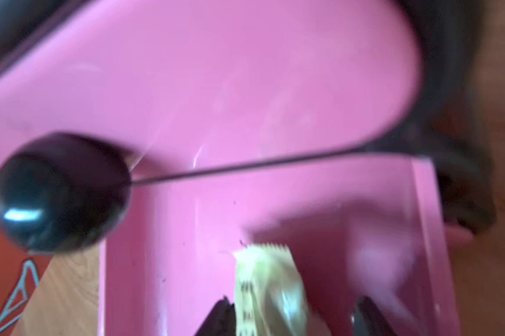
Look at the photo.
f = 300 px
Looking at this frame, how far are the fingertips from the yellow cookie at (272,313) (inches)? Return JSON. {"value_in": 0.6}
